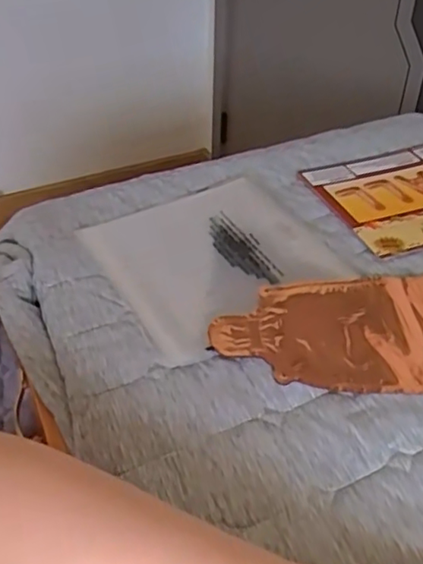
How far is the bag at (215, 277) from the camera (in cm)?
57.5
